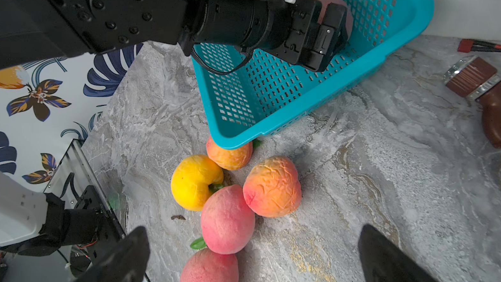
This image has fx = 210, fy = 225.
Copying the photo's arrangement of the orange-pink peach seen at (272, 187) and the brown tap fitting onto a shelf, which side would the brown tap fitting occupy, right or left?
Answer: Right.
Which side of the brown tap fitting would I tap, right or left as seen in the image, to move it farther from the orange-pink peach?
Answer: Left.
